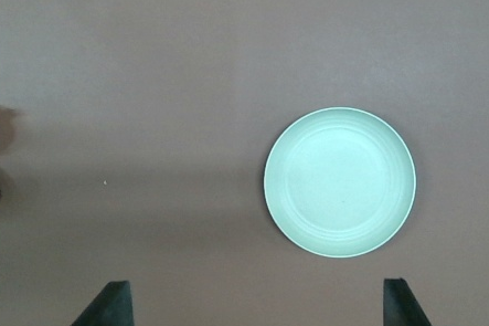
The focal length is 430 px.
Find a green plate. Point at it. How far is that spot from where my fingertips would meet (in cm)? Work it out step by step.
Where the fingertips would meet: at (258, 287), depth ≈ 16.4 cm
Green plate: at (339, 174), depth ≈ 65.2 cm
Forward = object depth - fingertip depth = 65.2 - 16.4 = 48.8 cm
Right of the fingertips ≈ 9.1 cm
Down from the fingertips ≈ 0.4 cm
Straight-line distance = sqrt(forward^2 + right^2 + down^2) = sqrt(48.8^2 + 9.1^2 + 0.4^2) = 49.6 cm
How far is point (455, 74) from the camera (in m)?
0.644
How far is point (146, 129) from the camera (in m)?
0.665
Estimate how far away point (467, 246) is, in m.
0.656
